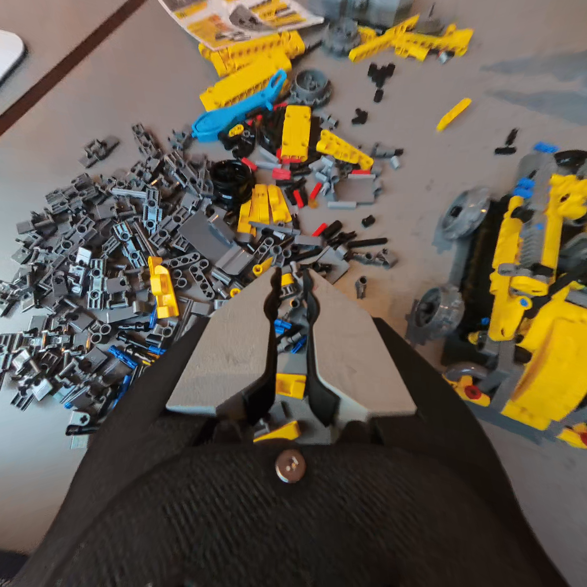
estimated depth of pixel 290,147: 8.5 inches.
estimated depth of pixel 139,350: 6.8 inches.
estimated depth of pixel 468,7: 10.9 inches.
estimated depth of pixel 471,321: 6.2 inches.
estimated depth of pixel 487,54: 10.1 inches.
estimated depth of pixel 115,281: 7.1 inches.
